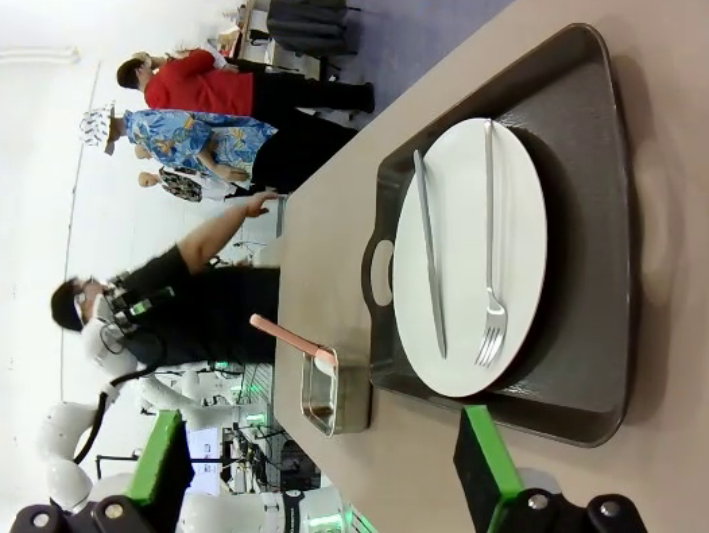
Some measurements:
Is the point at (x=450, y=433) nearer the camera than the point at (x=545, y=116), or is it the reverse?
The point at (x=545, y=116) is closest.

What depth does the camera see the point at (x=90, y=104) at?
Close to 413.0 cm.

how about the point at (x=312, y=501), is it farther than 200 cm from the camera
nope

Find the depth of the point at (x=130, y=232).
That's 427.7 cm.

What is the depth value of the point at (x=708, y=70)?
Around 22.5 cm.

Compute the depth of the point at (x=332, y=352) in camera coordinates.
Roughly 67.3 cm from the viewpoint.

